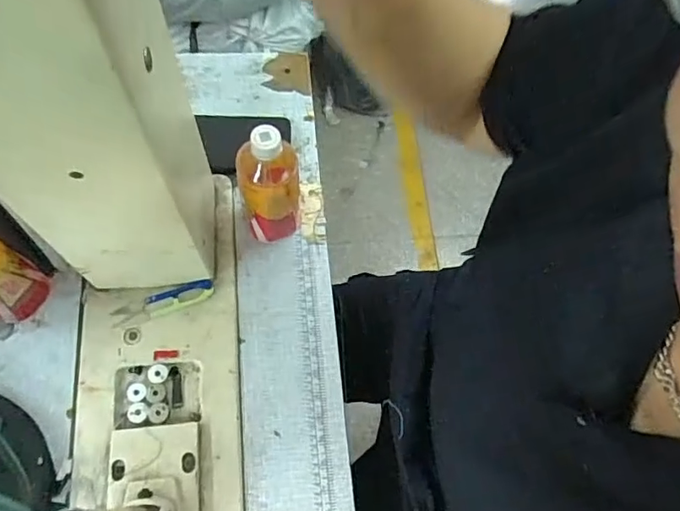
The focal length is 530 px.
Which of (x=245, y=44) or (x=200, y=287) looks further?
(x=245, y=44)

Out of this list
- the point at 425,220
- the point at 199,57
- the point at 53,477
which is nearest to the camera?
the point at 53,477

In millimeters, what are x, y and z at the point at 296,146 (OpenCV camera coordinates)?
(-59, -148, 728)

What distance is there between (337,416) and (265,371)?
97 mm

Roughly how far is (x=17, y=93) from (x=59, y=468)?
0.408 metres

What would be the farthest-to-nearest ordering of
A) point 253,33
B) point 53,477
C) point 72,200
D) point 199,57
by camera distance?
point 253,33, point 199,57, point 53,477, point 72,200

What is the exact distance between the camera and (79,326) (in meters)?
0.607

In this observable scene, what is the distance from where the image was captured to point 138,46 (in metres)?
0.501

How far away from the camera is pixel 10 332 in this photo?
0.604 metres

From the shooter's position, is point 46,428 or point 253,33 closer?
point 46,428

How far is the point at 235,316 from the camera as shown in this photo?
2.083 feet

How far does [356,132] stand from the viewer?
61.14 inches

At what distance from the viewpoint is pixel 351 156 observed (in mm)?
1543

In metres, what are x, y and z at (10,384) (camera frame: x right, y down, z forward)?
(-0.362, 0.141, 0.585)

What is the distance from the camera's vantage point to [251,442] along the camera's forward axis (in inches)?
22.93

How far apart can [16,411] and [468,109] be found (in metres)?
0.543

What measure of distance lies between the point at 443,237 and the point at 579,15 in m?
1.152

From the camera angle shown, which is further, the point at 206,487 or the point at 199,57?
the point at 199,57

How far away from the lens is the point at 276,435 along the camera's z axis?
23.20 inches

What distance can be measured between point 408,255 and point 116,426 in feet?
3.401

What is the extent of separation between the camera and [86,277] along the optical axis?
1.961 ft

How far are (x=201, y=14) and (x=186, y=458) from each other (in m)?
0.968

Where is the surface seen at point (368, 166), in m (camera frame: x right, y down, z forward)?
(0.084, -0.259, 1.547)
